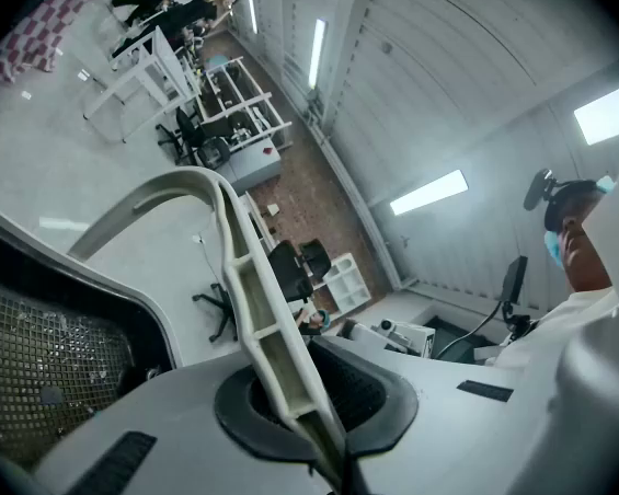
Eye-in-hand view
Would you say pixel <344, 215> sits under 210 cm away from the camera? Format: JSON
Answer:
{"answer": false}
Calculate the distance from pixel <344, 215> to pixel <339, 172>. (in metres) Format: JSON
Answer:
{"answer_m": 0.805}
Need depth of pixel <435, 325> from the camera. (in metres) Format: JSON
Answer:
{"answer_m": 1.978}
